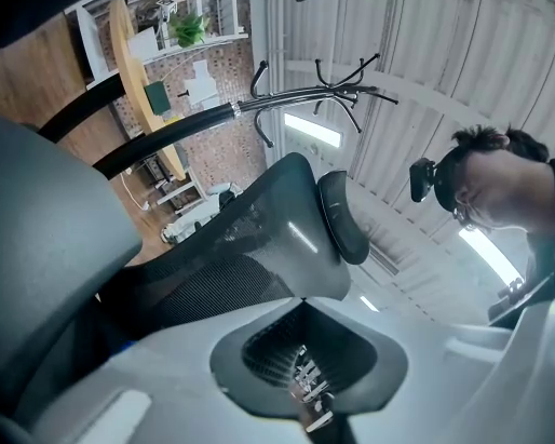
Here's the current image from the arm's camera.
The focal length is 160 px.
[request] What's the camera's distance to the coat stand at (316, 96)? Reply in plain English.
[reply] The scene depth at the coat stand at (316, 96) is 1.5 feet.
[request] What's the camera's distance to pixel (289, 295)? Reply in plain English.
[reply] The scene depth at pixel (289, 295) is 1.3 feet.
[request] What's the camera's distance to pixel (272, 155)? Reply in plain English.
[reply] The scene depth at pixel (272, 155) is 11.1 feet.
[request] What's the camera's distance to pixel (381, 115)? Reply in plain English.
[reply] The scene depth at pixel (381, 115) is 4.9 feet.
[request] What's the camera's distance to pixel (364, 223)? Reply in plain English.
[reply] The scene depth at pixel (364, 223) is 8.9 feet.
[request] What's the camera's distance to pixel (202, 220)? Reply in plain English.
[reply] The scene depth at pixel (202, 220) is 7.0 feet.
